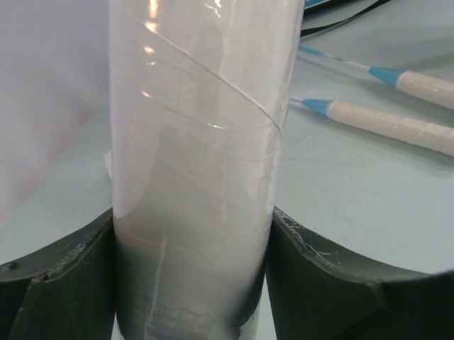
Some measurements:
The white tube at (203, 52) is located nine centimetres from the end effector's fingertips.
